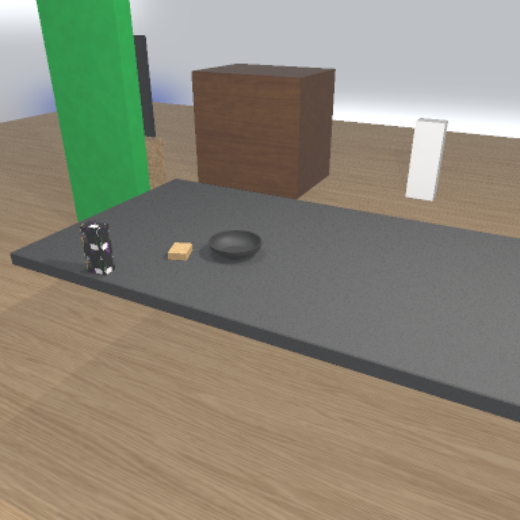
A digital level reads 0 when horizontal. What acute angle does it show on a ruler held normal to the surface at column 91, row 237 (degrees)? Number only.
0
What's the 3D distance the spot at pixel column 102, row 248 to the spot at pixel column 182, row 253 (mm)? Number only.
160
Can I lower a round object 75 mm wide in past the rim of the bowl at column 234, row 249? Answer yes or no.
Yes.
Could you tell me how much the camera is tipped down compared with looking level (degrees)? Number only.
27
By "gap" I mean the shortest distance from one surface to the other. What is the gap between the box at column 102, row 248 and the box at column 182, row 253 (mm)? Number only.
108
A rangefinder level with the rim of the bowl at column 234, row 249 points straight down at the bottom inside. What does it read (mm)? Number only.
28
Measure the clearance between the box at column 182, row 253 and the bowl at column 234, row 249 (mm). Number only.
40
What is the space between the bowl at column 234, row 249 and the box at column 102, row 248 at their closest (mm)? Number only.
193
